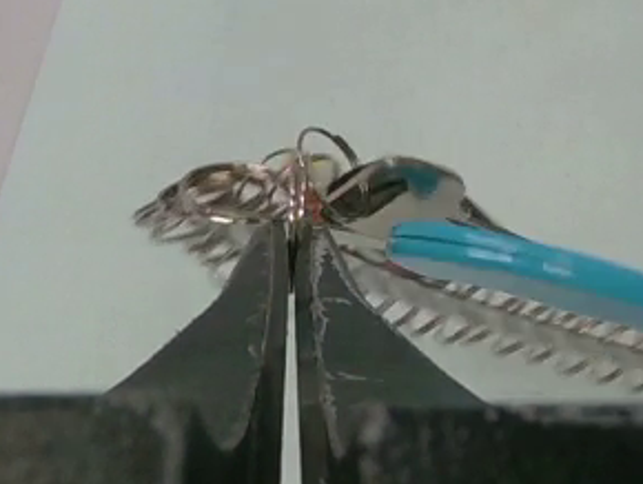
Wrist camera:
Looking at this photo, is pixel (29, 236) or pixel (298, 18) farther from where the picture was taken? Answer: Pixel (29, 236)
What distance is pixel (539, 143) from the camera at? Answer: 40.3 cm
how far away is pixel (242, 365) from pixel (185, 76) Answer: 52.1 cm
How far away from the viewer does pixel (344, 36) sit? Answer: 50.4 cm
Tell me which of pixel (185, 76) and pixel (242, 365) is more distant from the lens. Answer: Pixel (185, 76)
